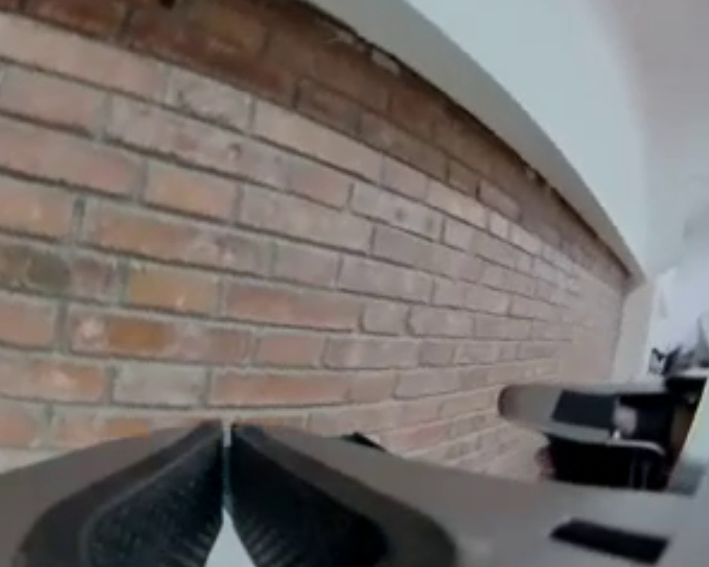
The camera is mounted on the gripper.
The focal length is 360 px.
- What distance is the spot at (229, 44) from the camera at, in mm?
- 386 mm
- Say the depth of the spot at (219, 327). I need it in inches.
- 16.9 in
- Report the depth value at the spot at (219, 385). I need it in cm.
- 43.8 cm
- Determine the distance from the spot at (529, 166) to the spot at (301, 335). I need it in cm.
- 84.9 cm
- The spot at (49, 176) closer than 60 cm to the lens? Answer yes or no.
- yes
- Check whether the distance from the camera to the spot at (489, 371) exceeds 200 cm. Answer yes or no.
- no
